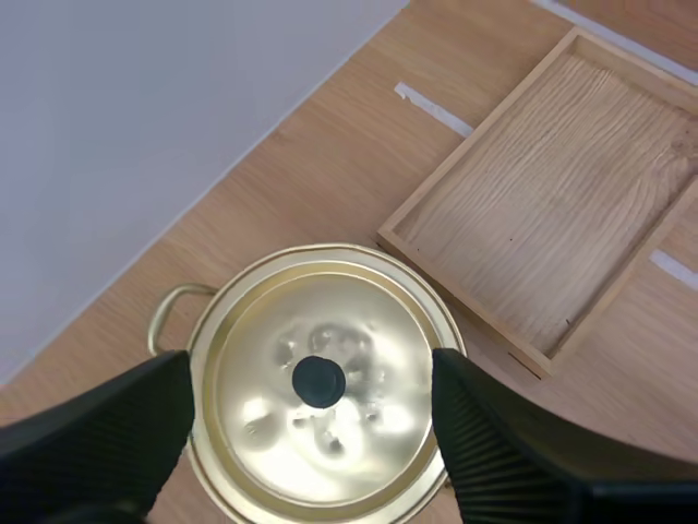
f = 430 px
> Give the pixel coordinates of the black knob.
(x=319, y=380)
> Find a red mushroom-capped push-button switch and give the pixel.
I don't see any red mushroom-capped push-button switch in this image.
